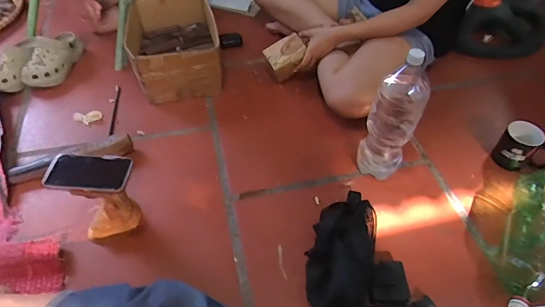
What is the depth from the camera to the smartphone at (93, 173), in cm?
71.6
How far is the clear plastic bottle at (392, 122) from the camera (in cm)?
82.7
